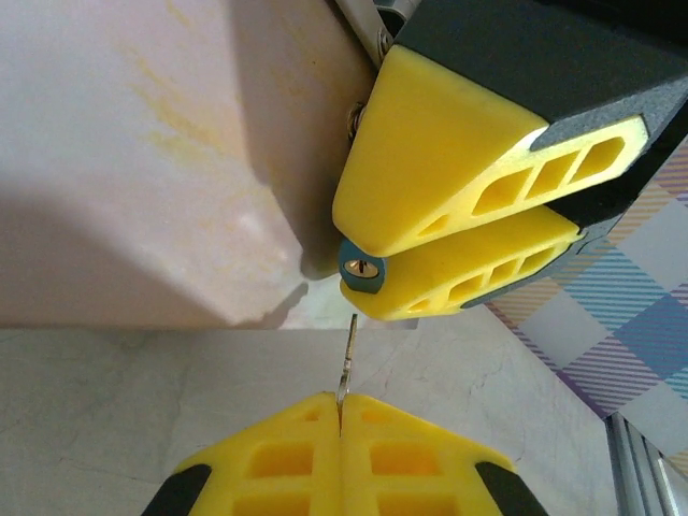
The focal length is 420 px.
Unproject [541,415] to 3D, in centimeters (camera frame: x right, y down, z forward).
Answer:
(22.0, 16.9, 45.4)

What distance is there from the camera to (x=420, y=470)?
0.238 ft

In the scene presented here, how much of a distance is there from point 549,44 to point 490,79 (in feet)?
0.06

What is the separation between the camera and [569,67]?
8.1cm

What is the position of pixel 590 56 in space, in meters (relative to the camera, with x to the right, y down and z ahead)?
(0.050, -0.040, 0.083)

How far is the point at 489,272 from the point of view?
10.1 centimetres

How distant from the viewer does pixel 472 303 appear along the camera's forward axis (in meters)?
0.12

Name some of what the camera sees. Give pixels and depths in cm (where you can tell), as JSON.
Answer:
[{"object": "key", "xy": [348, 360]}, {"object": "metal rail", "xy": [645, 463], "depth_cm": 52.8}, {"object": "padlock", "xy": [360, 270], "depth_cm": 9.7}, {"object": "pink illustrated box", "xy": [141, 161]}]

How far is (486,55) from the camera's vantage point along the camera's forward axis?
0.08 metres

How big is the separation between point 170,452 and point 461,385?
0.28 metres

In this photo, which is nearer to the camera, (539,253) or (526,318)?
(539,253)

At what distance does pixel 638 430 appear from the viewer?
1.946ft

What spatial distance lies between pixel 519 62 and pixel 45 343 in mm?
226

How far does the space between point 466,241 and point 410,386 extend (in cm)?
27.6

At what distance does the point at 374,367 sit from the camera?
340 millimetres

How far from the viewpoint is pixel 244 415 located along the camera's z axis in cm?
23.8

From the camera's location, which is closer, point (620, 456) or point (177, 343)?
point (177, 343)

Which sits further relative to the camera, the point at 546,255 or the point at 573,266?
the point at 573,266
